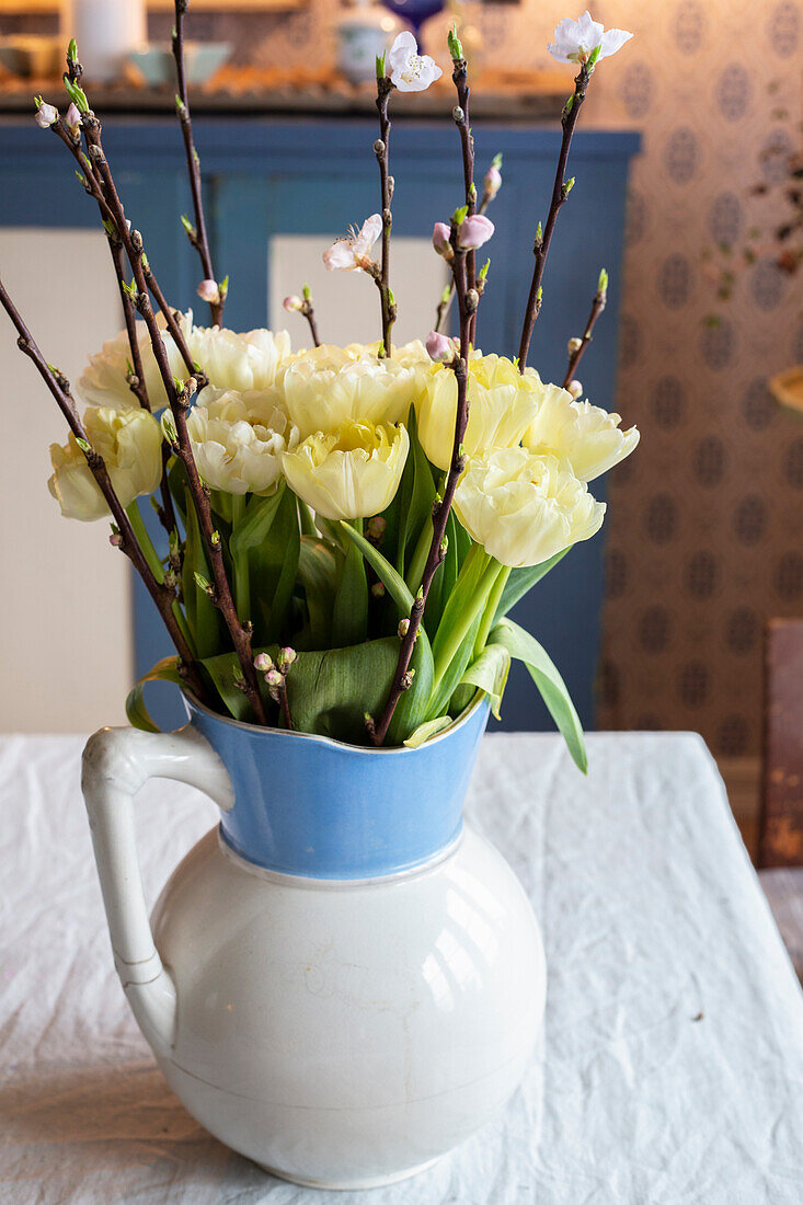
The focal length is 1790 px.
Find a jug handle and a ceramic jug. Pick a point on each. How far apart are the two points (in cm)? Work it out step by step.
Jug handle: pixel (119, 857), depth ≈ 86.2 cm
Ceramic jug: pixel (322, 947), depth ≈ 85.6 cm
Gap in the image plane ≈ 10.6 cm
Depth gap = 86.2 - 85.6 = 0.6 cm
Total distance = sqrt(gap in the image plane^2 + depth gap^2) = sqrt(10.6^2 + 0.6^2) = 10.6 cm
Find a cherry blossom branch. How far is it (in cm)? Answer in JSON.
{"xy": [178, 414], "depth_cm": 77.4}
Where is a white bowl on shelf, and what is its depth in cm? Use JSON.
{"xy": [193, 61], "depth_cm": 227.3}
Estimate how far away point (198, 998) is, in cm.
87.0
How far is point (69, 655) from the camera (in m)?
2.429
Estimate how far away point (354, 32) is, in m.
2.303
